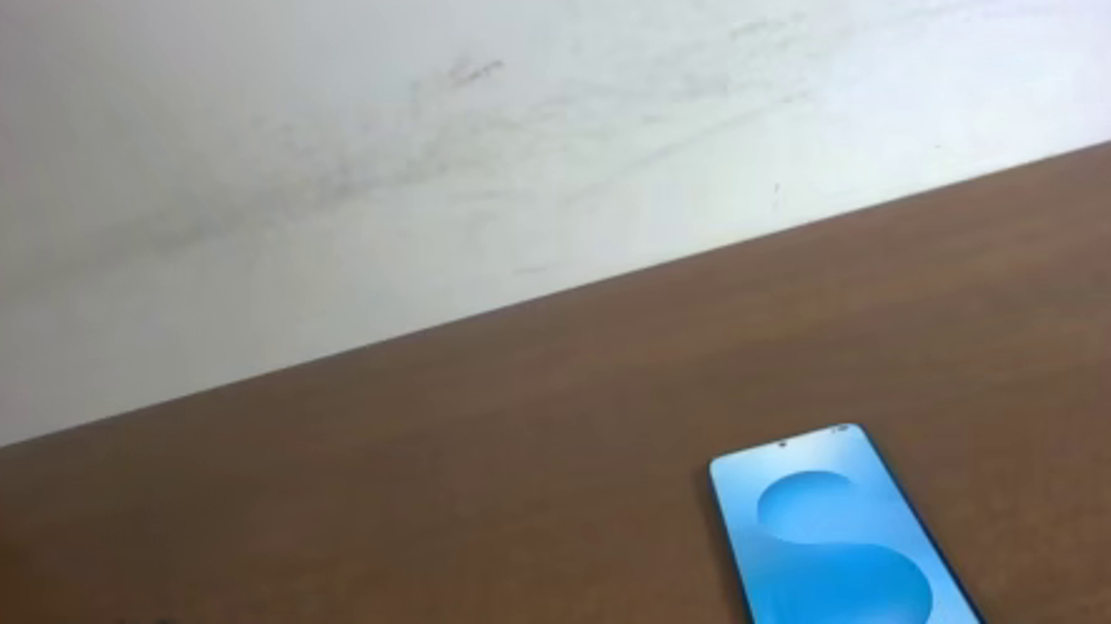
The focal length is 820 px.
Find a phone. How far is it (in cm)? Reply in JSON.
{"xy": [858, 602], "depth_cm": 29.4}
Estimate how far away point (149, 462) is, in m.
0.583
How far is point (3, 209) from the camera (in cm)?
58.9
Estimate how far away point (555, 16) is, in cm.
53.2
